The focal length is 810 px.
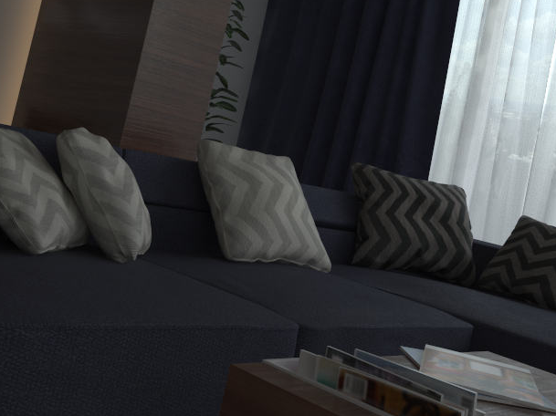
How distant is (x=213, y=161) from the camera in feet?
9.11

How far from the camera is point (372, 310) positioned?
7.71 ft

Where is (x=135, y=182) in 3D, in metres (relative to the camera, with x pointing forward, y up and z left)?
(2.34, 0.07, 0.40)

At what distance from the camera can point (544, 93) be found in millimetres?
4122

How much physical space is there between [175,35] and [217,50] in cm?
27

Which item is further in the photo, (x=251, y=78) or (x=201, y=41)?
(x=251, y=78)

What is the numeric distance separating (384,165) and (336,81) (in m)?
0.68

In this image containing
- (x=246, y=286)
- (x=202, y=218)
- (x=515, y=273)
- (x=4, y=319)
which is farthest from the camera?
(x=515, y=273)

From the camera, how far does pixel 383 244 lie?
11.0 ft

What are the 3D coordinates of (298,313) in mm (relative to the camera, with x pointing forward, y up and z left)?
(2125, -269, -54)

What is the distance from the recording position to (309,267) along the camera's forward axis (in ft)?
9.57

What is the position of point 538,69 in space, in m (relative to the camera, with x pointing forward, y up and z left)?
(4.18, 0.73, -1.39)

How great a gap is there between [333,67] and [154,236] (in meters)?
2.61

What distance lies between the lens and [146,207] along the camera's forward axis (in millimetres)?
2465

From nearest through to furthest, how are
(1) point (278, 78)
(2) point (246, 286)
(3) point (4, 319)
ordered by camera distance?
(3) point (4, 319)
(2) point (246, 286)
(1) point (278, 78)

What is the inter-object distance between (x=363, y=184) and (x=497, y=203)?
1083 mm

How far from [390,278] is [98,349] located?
1.70m

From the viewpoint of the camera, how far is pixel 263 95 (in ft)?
18.0

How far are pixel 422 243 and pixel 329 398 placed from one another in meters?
2.25

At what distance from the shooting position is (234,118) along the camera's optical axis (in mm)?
5578

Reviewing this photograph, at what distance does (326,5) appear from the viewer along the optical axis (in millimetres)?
5156

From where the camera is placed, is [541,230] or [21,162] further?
[541,230]

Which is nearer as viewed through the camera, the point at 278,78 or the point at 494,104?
the point at 494,104
